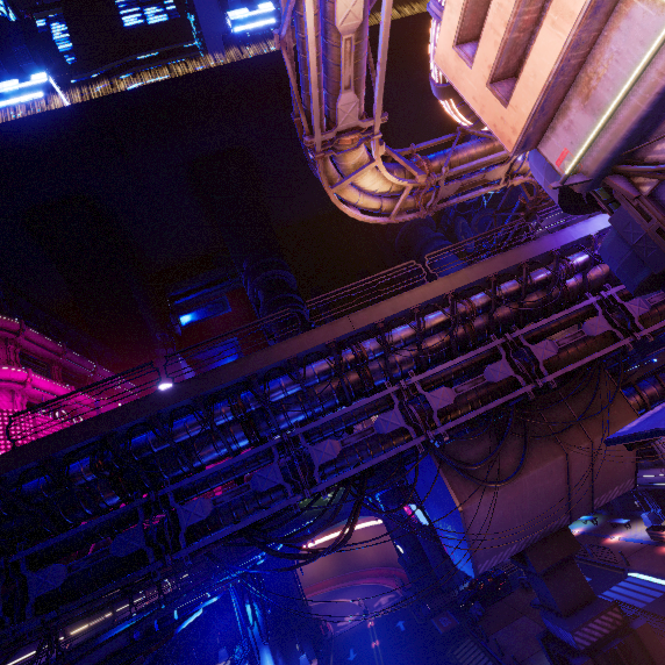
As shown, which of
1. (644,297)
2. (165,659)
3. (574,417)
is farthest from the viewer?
(644,297)

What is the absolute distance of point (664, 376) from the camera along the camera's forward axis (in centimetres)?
2016

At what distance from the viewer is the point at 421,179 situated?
1623cm

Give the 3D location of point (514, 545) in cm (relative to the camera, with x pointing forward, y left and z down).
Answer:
(1770, -907, 1062)

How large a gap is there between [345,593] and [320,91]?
69260 millimetres

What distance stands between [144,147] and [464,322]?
59.2 meters

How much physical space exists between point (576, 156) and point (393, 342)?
8.32 meters

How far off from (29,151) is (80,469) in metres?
61.2

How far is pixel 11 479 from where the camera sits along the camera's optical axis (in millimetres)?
12694

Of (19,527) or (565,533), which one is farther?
(565,533)

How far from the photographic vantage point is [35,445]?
40.2ft

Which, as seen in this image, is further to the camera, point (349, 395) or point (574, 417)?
point (574, 417)

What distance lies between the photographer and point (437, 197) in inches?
707

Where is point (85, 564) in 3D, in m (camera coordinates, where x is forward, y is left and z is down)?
(12.56, 8.29, 7.84)

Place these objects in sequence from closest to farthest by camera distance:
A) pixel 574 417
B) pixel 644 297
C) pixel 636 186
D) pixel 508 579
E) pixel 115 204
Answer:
pixel 636 186
pixel 574 417
pixel 508 579
pixel 644 297
pixel 115 204

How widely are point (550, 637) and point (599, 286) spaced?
18485 millimetres

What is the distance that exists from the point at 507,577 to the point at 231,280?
195ft

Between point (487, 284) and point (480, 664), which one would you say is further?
point (480, 664)

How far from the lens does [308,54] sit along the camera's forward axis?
33.2 feet

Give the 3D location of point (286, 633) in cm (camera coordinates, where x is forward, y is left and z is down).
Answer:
(3955, 494, 3292)

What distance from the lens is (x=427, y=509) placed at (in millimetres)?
21955

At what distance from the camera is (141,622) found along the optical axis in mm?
11172

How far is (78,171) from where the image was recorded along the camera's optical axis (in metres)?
55.9
